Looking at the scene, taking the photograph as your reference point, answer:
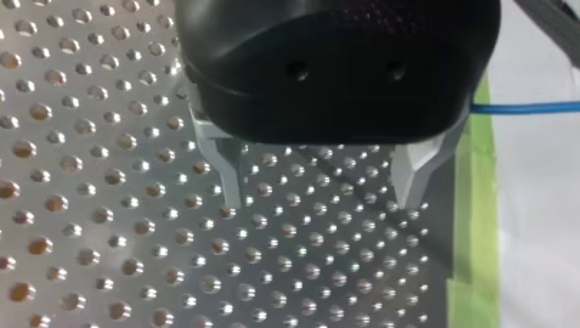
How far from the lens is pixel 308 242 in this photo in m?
0.261

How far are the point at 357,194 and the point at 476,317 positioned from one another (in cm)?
13.0

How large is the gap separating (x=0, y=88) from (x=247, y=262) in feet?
0.476

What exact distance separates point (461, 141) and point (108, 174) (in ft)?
0.932

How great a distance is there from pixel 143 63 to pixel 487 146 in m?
0.298

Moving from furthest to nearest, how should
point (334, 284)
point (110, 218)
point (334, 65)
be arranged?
point (334, 284) > point (110, 218) > point (334, 65)

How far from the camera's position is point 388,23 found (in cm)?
7.3

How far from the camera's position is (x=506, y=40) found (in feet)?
1.534

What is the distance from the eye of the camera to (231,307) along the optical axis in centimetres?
22.4

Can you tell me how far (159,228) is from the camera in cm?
21.8

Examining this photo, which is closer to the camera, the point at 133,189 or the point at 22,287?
the point at 22,287

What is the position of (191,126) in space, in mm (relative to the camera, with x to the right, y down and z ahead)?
(-55, -21, 244)

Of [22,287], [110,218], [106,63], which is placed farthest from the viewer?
[106,63]

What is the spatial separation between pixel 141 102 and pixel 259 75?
170 mm

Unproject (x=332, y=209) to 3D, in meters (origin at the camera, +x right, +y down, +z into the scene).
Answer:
(0.028, 0.029, 0.278)

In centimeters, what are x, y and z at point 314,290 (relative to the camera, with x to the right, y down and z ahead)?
(1.4, 7.4, 25.3)

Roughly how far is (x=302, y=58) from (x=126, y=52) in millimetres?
189

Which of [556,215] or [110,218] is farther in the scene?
[556,215]

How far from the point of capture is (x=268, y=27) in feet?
0.241

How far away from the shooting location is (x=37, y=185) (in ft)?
0.643

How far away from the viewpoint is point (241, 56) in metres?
0.078

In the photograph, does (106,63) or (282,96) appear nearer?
(282,96)

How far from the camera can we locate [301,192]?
0.269m
